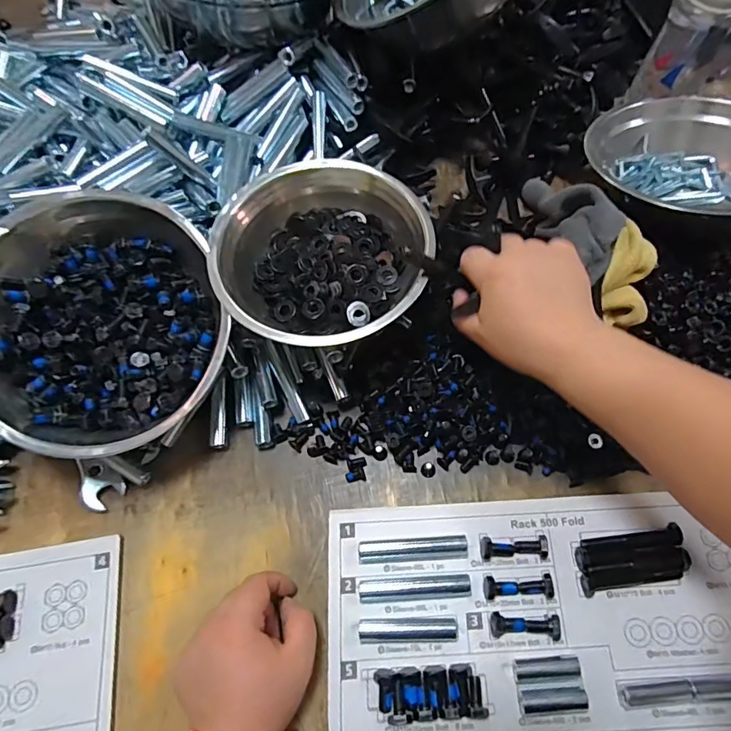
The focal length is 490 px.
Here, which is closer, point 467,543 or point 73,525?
point 467,543

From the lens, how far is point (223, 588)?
411 millimetres

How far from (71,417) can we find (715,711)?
0.550 metres

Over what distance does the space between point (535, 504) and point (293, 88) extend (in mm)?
489

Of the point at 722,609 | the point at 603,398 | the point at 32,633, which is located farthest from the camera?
the point at 32,633

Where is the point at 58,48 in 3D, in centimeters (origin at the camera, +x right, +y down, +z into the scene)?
(-32.7, -34.1, 57.6)

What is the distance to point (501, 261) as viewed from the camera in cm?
35.9

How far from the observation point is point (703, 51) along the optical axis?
0.516 m

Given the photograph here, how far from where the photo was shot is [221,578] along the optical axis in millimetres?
415

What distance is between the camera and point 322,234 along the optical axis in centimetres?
48.1

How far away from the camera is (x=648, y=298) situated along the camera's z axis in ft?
1.445

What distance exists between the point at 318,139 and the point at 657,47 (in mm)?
400

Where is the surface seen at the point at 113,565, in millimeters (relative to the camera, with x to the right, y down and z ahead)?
(-207, 168, 425)

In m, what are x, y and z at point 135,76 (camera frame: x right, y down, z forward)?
(-0.235, -0.298, 0.547)

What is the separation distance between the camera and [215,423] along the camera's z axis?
462mm

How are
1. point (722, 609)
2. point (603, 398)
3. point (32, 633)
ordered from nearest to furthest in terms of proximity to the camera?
point (603, 398) < point (722, 609) < point (32, 633)

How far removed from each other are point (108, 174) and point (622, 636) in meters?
0.612

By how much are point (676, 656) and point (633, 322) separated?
0.264 m

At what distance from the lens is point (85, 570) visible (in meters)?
0.423

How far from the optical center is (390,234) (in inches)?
18.67

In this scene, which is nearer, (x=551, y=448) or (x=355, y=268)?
(x=551, y=448)

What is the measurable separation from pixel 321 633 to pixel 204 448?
0.190 m

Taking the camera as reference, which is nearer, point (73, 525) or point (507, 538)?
point (507, 538)
